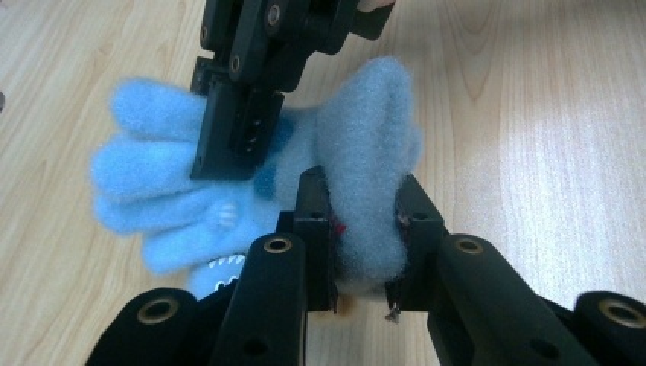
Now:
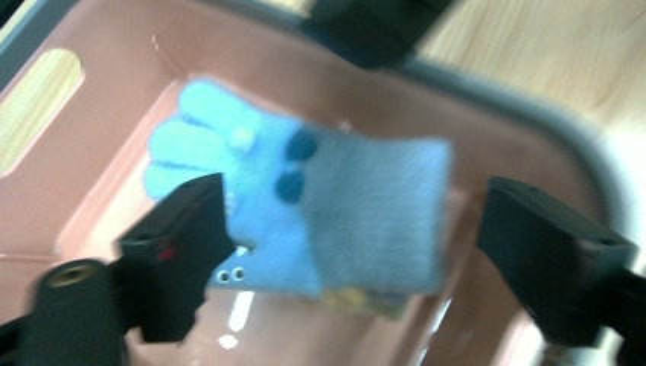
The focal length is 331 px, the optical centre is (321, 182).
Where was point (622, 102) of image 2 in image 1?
out of view
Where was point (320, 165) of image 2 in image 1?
moved
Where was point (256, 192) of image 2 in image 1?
moved
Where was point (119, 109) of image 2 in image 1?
out of view
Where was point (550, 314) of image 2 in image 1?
on the gripper
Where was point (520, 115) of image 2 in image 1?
out of view
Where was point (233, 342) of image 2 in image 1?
out of view
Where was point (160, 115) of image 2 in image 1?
out of view
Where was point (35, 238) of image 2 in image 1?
out of view
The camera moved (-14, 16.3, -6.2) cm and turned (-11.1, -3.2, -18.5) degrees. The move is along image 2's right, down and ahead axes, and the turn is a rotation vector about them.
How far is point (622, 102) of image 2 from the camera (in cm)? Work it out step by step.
Match in image 1: out of view, so can't triangulate
Estimated depth ≈ 18.4 cm
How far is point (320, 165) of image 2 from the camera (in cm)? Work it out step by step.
Match in image 1: it moved, so can't triangulate
Estimated depth ≈ 13.3 cm
